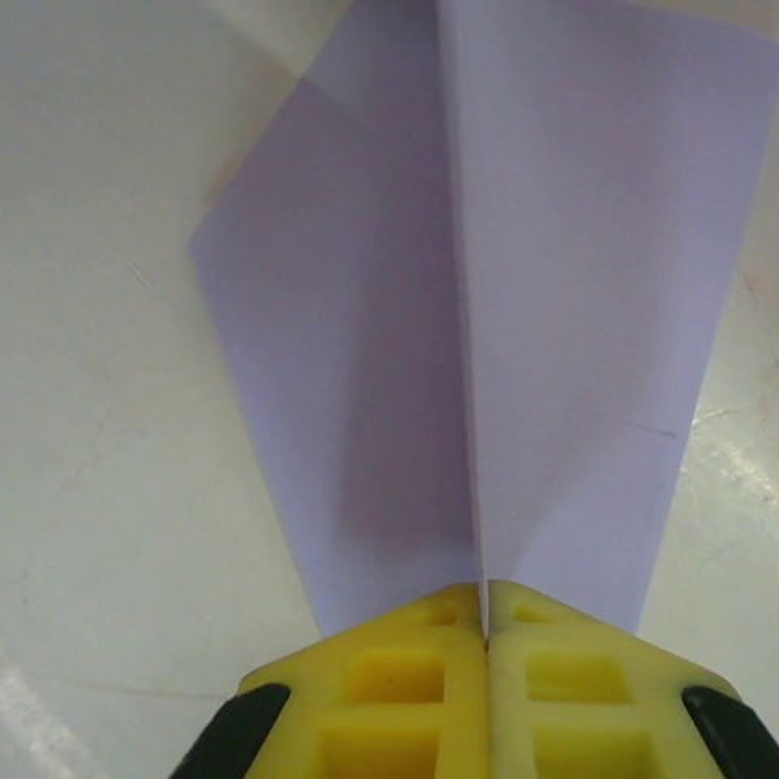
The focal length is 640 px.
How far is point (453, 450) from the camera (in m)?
0.11
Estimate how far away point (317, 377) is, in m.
0.11
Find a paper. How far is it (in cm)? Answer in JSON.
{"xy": [604, 120], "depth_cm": 13.7}
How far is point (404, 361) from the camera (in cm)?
11.6
